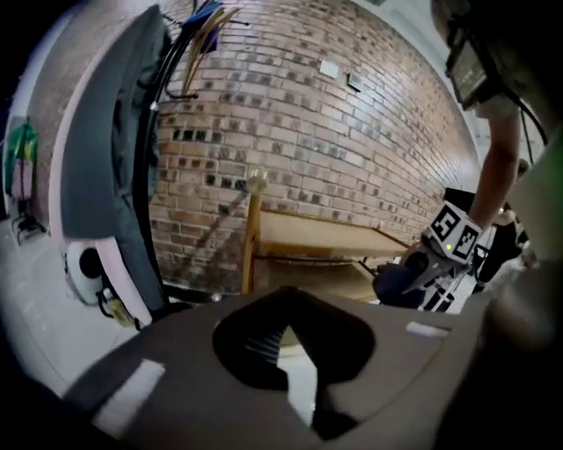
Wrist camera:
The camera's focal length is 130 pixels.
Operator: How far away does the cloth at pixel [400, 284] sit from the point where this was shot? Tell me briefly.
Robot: Roughly 19.0 cm.
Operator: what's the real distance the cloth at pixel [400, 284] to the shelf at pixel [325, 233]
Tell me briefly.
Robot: Around 27.6 cm.
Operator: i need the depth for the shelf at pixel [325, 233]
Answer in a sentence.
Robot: I'd estimate 44.3 cm.
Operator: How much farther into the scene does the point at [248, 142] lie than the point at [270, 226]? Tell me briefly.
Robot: by 9.6 cm
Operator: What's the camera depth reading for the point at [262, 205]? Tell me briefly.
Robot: Roughly 58.8 cm from the viewpoint.
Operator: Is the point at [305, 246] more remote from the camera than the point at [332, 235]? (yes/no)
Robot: No.
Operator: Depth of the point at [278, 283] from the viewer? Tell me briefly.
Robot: 47.2 cm, roughly.
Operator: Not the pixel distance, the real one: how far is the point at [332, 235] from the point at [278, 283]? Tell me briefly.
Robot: Close to 26.7 cm.
